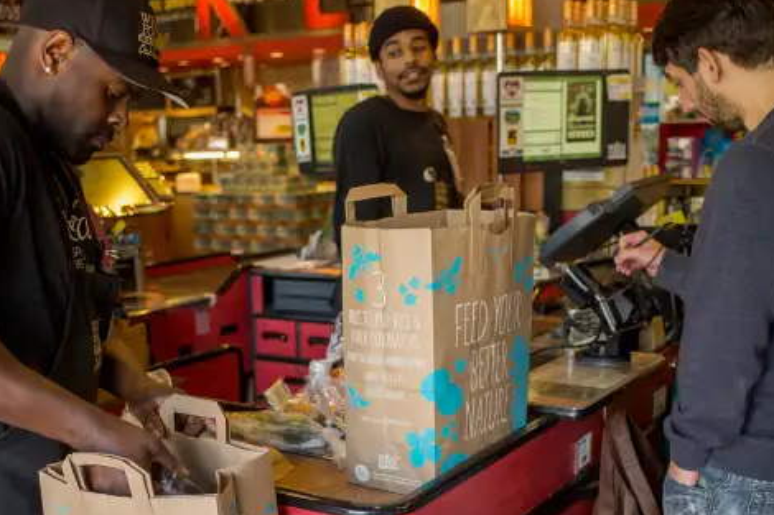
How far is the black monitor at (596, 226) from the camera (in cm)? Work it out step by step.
Opposite edges: (539, 259), (670, 180)
True size ≈ 36.7 cm
Apparent size = sqrt((670 - 539)^2 + (259 - 180)^2) = 153 px
Focal length ≈ 1020 px
Depth = focal length * true size / apparent size = 1020 * 36.7 / 153 = 244.7 cm
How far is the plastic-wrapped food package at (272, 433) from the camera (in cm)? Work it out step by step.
Opposite edges: (228, 424), (329, 445)
True size ≈ 22.3 cm
Apparent size = sqrt((329 - 228)^2 + (445 - 424)^2) = 103 px
Depth = focal length * true size / apparent size = 1020 * 22.3 / 103 = 220.8 cm
